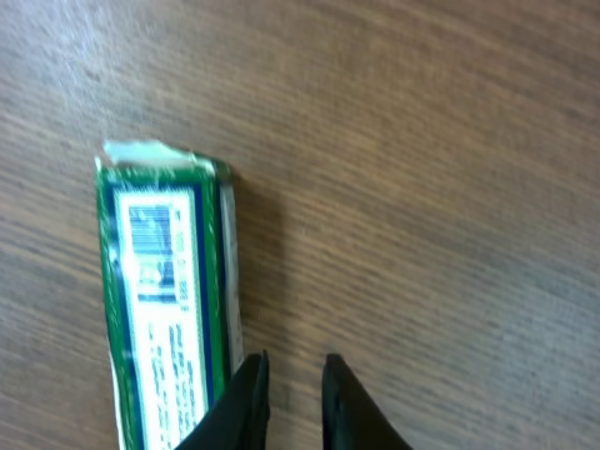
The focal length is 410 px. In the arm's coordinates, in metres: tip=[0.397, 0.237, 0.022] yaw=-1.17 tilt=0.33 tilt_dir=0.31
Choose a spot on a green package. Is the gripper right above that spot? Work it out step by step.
Green package: pixel (164, 186)
Spot straight below the gripper: (291, 324)
Offset right in the image ≈ -0.029 m
Offset up in the image ≈ 0.043 m
Image right, in the arm's axes = (cos(yaw), sin(yaw)) = (cos(-1.17), sin(-1.17)) = (0.390, -0.921)
Image up, in the arm's axes = (-sin(yaw), cos(yaw)) = (0.921, 0.390)
Move = offset right * image right + offset up * image up = -0.029 * (0.390, -0.921) + 0.043 * (0.921, 0.390) = (0.028, 0.043) m
New position = tip + move = (0.397, 0.237) + (0.028, 0.043) = (0.425, 0.280) m
Distance to move = sqrt(0.028^2 + 0.043^2) = 0.051 m
Lined up (within 0.02 m)? 0.051 >= 0.02, so no
